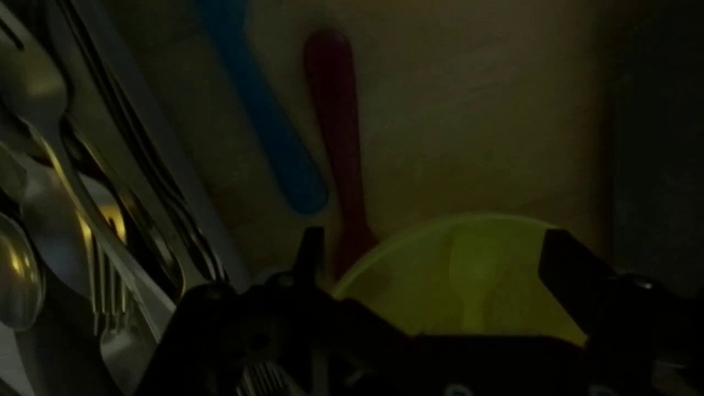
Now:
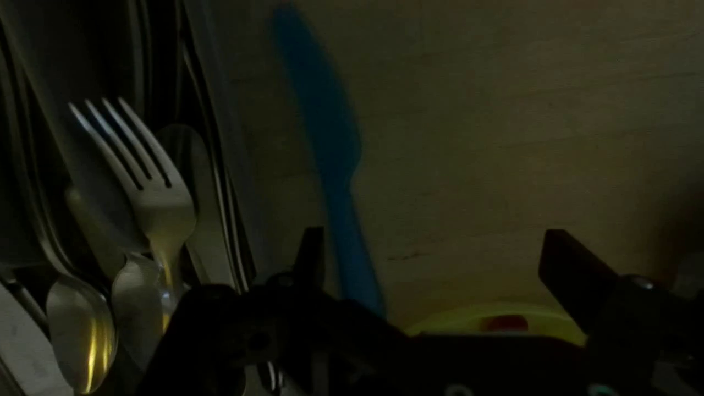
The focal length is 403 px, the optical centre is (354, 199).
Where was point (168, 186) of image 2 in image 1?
[20, 48]
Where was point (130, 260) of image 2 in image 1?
[29, 174]
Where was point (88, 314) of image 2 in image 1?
[5, 242]
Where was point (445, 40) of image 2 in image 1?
out of view
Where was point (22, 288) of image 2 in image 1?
out of view
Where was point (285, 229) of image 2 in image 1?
[189, 108]
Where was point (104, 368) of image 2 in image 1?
[34, 295]
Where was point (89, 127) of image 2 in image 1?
out of view
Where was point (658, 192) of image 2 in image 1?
out of view
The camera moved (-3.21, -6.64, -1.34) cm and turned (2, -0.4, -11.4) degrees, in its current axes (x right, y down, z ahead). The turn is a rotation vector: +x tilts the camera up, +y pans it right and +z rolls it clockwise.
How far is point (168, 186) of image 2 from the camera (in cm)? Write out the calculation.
Same point in image 1: (20, 48)
Lens distortion: small
With the camera's turn undone = (20, 48) rotated by (-2, 0.4, 11.4) degrees = (64, 3)
Parallax in y = 3 - 186 = -183 px
Pixels from centre = 3 - 199 = -196 px
Depth = (focal length * move down - pixels from centre * move ahead) / parallax = (403 * (-6.64) - (-196) * (-1.34)) / (-183) = (-2675.92 - 262.64) / (-183) = -2938.56 / (-183) = 16.1 cm
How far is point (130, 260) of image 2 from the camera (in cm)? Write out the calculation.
Same point in image 1: (29, 174)
Lens distortion: small
With the camera's turn undone = (29, 174) rotated by (-2, 0.4, 11.4) degrees = (45, 125)
Parallax in y = 125 - 260 = -135 px
Pixels from centre = 125 - 199 = -74 px
Depth = (focal length * move down - pixels from centre * move ahead) / parallax = (403 * (-6.64) - (-74) * (-1.34)) / (-135) = (-2675.92 - 99.16) / (-135) = -2775.08 / (-135) = 20.6 cm
